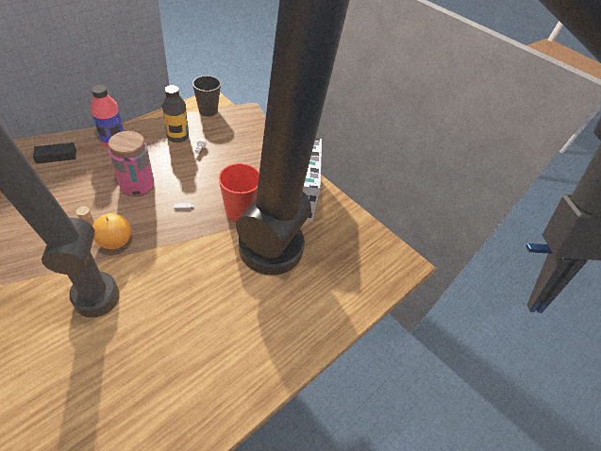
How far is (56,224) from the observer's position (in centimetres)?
50.2

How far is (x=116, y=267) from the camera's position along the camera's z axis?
726mm

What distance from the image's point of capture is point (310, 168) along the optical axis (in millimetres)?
813

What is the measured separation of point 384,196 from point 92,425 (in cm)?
98.0

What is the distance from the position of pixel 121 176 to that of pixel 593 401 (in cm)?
166.2

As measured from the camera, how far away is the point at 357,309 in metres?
0.739

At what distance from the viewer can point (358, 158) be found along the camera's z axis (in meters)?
1.271

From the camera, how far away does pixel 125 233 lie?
2.376 feet

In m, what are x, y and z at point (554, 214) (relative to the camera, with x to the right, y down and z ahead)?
(0.297, -0.013, 0.495)

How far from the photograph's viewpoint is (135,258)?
0.744 meters

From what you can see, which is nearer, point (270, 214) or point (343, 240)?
point (270, 214)

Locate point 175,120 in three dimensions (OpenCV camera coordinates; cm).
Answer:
(-29.1, -24.5, 91.4)

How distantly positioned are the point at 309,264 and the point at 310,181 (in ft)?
0.532

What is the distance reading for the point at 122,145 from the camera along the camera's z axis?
758mm

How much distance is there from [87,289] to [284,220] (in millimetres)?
336

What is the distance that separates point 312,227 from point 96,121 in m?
0.536

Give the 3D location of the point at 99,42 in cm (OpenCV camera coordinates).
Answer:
(-57.5, -52.4, 111.2)

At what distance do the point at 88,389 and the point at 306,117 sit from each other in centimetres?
51.3

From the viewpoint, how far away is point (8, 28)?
0.936 meters
